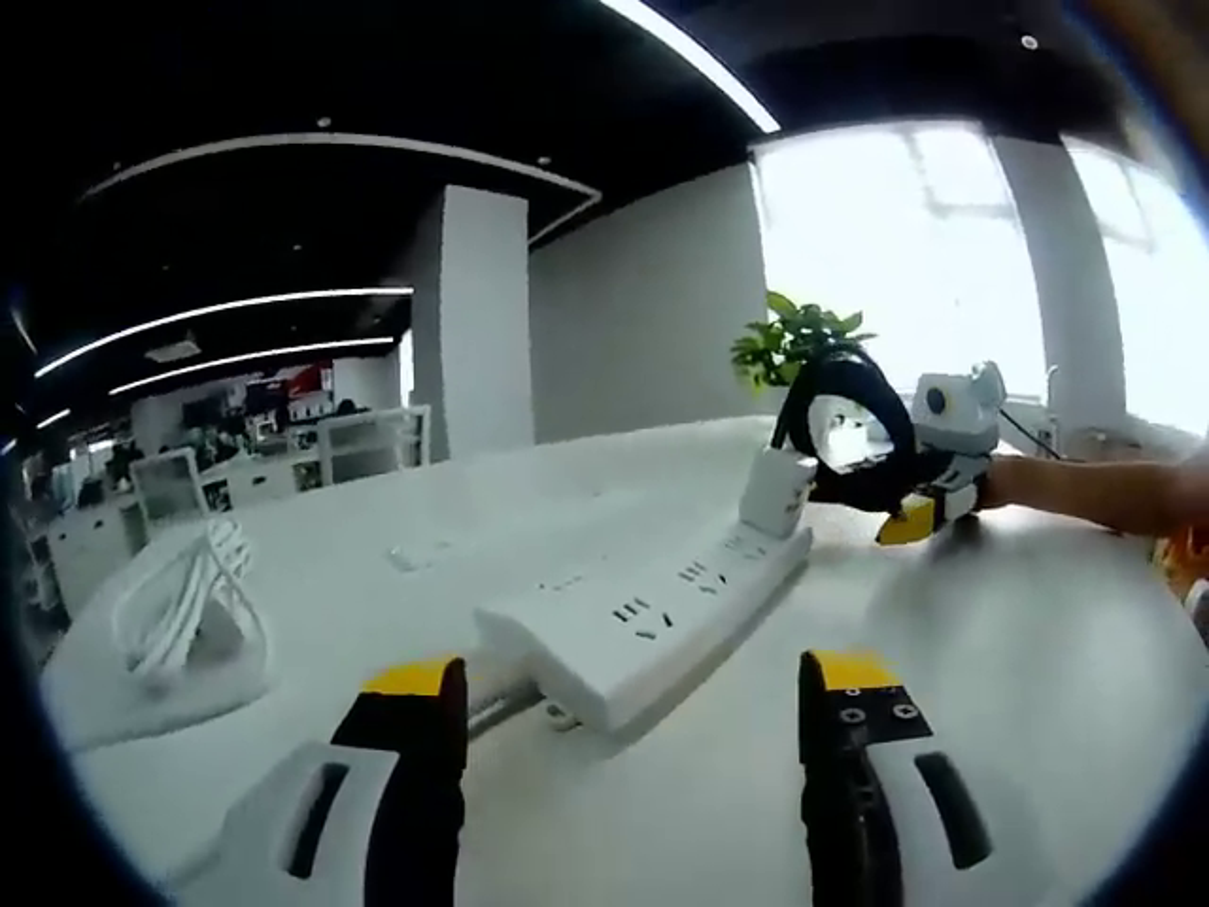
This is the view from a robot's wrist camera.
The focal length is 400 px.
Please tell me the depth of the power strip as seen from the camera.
16.1 cm
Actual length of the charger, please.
5.7 cm
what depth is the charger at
23.0 cm
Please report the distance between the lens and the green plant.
83.5 cm
